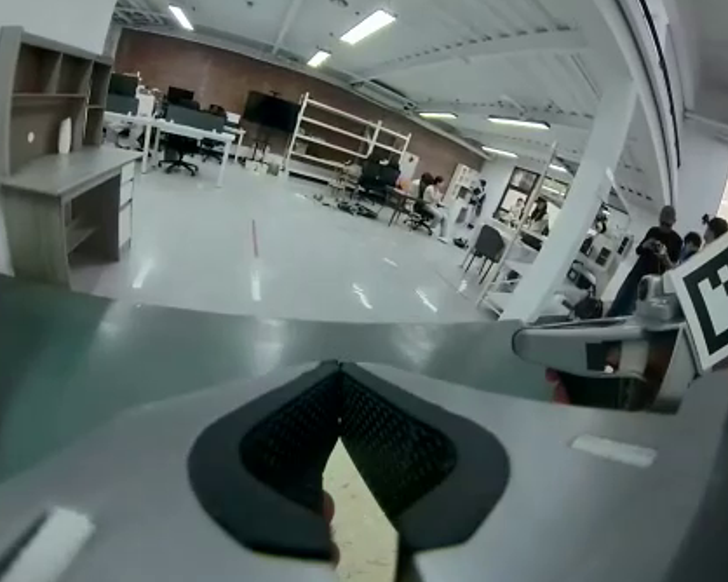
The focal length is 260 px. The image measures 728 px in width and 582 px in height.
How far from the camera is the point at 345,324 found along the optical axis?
136.4cm

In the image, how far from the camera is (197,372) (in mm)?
812

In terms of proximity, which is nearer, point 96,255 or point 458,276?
point 96,255

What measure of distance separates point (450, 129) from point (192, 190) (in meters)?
5.32

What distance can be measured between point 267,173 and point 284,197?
1705 mm

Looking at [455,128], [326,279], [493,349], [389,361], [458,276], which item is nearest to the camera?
[389,361]

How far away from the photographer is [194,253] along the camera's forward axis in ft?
6.03

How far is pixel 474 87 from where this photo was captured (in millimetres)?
3526

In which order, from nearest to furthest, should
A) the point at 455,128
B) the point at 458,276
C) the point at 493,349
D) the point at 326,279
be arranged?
the point at 493,349
the point at 326,279
the point at 458,276
the point at 455,128

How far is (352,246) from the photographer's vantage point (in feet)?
10.67

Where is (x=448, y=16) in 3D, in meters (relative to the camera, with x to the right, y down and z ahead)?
(1.017, -2.840, 1.835)

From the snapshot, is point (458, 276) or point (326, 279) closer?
point (326, 279)

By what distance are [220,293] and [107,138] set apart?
3.96 meters

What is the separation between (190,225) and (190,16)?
4670mm

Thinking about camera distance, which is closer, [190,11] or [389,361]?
[389,361]

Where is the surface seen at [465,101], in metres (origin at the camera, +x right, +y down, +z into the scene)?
(2.196, -3.727, 4.359)

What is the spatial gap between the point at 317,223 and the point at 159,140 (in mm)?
2904

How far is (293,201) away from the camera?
4.01m

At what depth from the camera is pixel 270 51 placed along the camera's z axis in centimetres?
387.6

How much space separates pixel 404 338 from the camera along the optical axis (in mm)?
1455

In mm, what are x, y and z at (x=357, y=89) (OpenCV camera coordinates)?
(-46, -4434, 4776)

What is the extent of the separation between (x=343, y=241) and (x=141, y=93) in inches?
139.37

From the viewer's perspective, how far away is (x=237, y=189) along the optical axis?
3.57 meters
